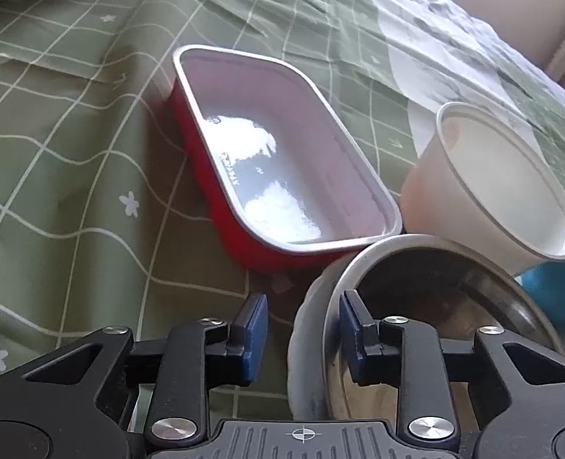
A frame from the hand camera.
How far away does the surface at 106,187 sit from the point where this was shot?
Estimated at 20.2 cm.
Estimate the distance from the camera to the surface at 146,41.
Estimated at 28.8 cm.
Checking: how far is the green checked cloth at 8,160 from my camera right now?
Looks like 20.5 cm.
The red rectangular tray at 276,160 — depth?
Close to 30.5 cm.
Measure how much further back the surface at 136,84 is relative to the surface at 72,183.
By about 3.8 cm.
